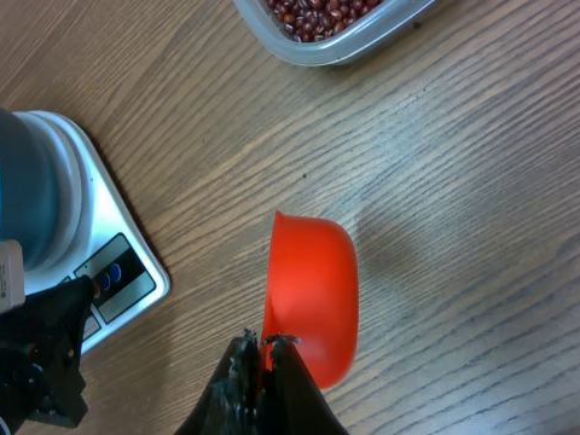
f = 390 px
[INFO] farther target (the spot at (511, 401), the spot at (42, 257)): spot at (42, 257)
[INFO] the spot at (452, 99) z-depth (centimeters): 25.4
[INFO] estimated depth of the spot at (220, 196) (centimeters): 31.1
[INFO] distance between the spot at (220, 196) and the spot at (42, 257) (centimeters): 16.0
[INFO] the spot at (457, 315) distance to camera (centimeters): 25.8
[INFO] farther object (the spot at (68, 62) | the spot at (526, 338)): spot at (68, 62)
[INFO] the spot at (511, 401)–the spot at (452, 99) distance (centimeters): 19.3
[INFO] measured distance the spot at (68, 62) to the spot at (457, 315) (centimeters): 39.7
